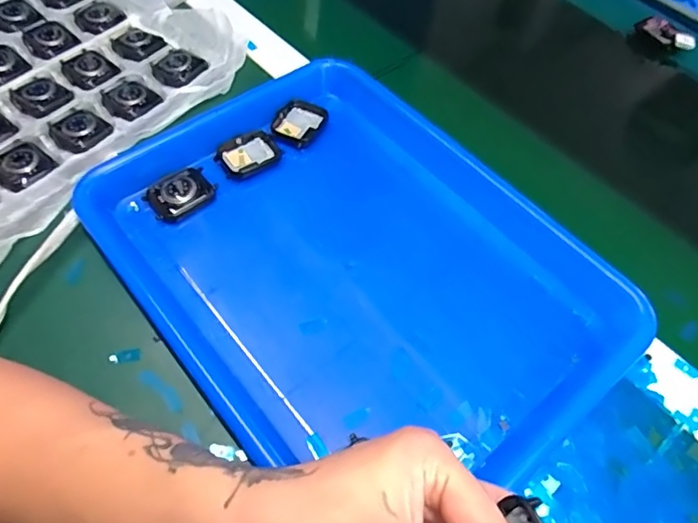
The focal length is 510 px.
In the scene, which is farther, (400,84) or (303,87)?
(400,84)

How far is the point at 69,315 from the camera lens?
0.33 meters

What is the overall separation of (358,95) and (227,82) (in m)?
0.12

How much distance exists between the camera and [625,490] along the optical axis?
293 millimetres

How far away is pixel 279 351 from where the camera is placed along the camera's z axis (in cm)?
32.5

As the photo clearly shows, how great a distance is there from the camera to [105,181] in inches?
14.35

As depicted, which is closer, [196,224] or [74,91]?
[196,224]

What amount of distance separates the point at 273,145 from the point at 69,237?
0.16 metres

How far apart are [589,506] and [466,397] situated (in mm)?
87

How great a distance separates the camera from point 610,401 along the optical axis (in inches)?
12.53

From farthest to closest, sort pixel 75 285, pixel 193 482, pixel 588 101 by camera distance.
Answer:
1. pixel 588 101
2. pixel 75 285
3. pixel 193 482

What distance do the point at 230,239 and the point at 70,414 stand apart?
0.528 feet

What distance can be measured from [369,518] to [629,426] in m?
0.21

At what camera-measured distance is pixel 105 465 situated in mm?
216

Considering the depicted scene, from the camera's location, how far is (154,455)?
0.22 meters

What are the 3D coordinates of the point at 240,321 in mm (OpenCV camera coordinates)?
(-70, 39, 331)

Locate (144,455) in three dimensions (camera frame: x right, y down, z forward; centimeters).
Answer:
(-8.7, 8.3, 21.8)

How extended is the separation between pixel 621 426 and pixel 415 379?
12.7 centimetres

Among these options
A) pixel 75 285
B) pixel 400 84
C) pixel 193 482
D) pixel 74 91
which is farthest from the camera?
pixel 400 84

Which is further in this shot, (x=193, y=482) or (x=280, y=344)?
(x=280, y=344)

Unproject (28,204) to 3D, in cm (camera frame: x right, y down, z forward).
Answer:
(-22.6, -4.0, 36.2)

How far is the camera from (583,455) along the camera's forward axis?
0.979 feet

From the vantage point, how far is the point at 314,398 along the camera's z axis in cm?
31.1
